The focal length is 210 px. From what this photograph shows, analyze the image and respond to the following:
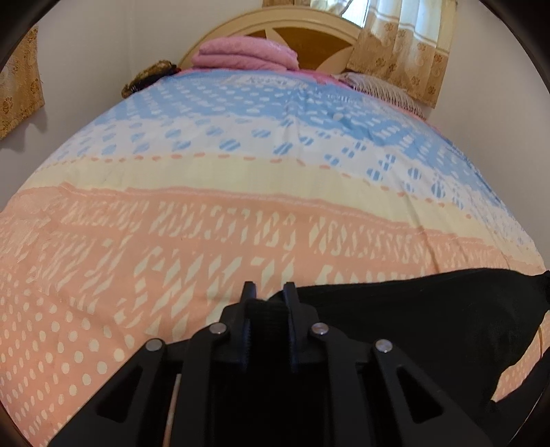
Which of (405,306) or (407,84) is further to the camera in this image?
(407,84)

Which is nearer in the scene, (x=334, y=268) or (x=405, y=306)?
(x=405, y=306)

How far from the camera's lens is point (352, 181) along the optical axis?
0.801 ft

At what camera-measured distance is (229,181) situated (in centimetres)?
21.1

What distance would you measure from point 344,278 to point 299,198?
91 mm

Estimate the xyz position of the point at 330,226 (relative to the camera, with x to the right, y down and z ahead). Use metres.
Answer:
(0.057, -0.008, 0.190)

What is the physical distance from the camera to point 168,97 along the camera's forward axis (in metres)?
0.437

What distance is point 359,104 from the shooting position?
2.005 feet

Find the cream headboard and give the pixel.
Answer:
(303,24)

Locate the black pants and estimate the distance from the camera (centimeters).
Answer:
(412, 326), 11.5 centimeters

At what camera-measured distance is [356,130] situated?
15.22 inches

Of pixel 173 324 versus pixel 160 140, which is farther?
pixel 160 140

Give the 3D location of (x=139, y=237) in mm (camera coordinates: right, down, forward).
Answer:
(-112, 1, 157)

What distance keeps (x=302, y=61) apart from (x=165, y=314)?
1596 millimetres

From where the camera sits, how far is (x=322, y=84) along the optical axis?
0.765 metres

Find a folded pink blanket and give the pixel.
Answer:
(246, 51)

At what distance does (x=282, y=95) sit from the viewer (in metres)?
0.490

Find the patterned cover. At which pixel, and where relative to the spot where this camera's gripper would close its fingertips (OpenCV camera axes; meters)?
(240, 206), offset (-0.026, -0.062, 0.061)

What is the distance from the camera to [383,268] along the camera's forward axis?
0.557 ft

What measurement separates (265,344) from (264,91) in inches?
24.46

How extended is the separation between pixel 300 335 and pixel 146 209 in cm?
17.7
